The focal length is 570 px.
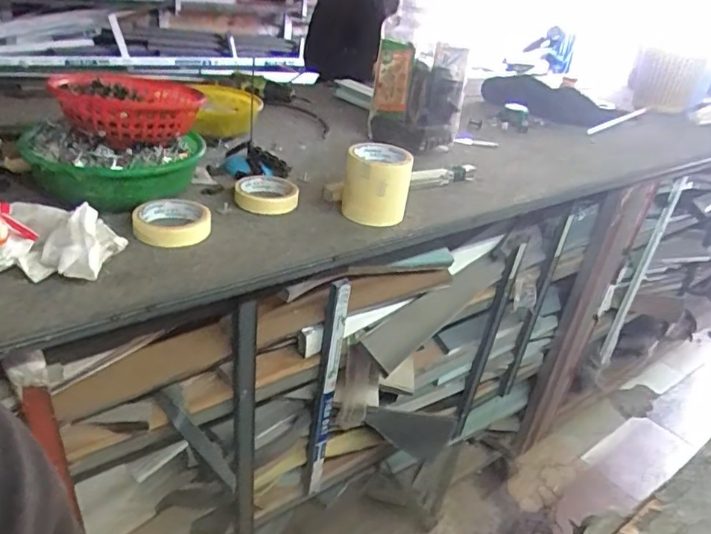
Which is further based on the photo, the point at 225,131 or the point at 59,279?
the point at 225,131

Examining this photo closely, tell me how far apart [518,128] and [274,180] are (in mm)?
786

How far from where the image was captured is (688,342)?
8.094 ft

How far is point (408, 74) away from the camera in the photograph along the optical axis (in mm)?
922

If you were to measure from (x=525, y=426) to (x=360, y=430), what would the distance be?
30.93 inches

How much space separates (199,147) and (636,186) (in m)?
0.967

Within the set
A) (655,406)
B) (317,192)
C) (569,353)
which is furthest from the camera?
(655,406)

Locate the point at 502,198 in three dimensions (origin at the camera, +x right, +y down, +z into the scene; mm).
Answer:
(248, -115, 950)

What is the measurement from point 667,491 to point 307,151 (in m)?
0.738

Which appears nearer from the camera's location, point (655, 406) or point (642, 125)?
point (642, 125)

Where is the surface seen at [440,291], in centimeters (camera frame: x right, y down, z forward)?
(15.3, 4.4, 101.5)

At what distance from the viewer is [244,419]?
32.62 inches

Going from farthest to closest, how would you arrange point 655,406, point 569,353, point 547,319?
point 655,406 → point 569,353 → point 547,319

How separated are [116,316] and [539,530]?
150.6cm

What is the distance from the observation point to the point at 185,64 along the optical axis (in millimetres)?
1930

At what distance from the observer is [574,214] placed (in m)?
1.209

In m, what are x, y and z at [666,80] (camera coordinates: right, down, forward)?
(0.922, -0.553, 1.674)

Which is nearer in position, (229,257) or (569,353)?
(229,257)

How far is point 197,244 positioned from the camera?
68.8 cm

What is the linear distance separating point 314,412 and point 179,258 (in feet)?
1.438

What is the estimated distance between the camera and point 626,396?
2.160 m

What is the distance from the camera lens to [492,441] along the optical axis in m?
1.651

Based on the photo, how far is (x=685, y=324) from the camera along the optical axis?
93.53 inches
